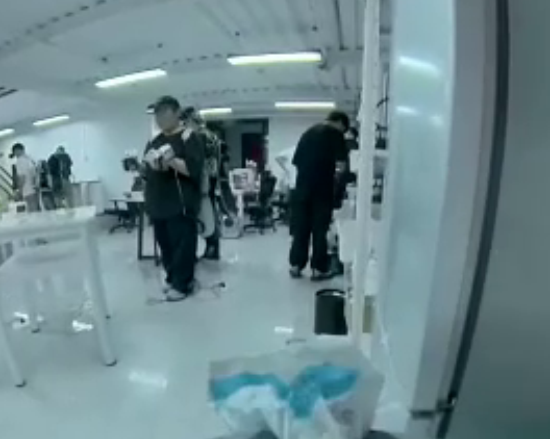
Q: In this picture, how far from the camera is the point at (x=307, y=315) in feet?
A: about 6.8 ft
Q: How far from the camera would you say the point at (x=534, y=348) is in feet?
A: about 0.8 ft
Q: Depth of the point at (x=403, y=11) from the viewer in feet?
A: about 1.6 ft
